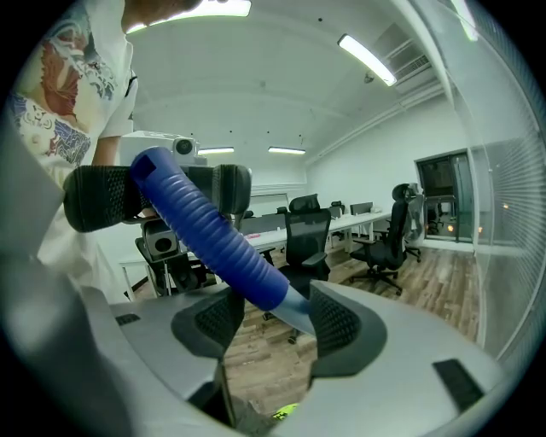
Between the spot at pixel [296, 253] and the spot at pixel [252, 149], the one that lies farther from the camera is the spot at pixel [252, 149].
Of the spot at pixel [358, 224] and the spot at pixel [189, 272], the one in front from the camera's view is the spot at pixel [189, 272].
A string stretched from the spot at pixel [252, 149] to the spot at pixel [346, 269] would measure 5.32 metres.
